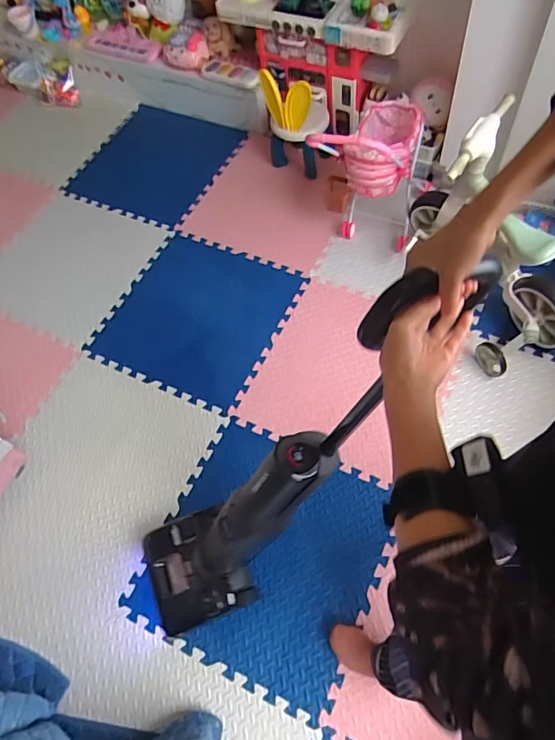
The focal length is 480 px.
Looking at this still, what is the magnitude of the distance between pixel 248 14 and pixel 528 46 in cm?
91.4

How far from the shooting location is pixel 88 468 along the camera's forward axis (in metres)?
1.432

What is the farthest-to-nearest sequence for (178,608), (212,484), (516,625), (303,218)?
(303,218) → (212,484) → (178,608) → (516,625)

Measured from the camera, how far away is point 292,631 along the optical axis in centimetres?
116.8

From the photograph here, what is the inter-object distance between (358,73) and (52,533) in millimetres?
1805

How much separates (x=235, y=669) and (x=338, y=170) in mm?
1653

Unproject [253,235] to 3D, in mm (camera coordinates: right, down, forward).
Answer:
(-84, -500, 1802)

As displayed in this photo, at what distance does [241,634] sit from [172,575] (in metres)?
0.224

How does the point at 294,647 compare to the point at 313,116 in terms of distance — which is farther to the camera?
the point at 313,116

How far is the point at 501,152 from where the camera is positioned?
1.289m

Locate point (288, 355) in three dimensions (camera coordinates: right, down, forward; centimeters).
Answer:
(3.8, -4.6, 152.7)

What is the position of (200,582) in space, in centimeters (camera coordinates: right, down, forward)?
(-18.4, 51.3, 116.7)

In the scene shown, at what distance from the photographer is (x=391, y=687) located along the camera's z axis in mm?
988

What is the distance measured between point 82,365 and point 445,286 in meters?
1.371

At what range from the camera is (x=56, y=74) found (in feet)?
6.921

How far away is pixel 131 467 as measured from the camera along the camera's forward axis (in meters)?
1.427

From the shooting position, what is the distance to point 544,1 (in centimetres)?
133.8

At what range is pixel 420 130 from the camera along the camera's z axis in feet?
4.976

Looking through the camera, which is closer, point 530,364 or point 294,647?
point 294,647

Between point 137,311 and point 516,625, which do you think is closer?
point 516,625

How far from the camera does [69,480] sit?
141.3 centimetres

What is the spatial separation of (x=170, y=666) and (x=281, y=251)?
53.33 inches

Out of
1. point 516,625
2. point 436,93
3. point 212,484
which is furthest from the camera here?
point 436,93
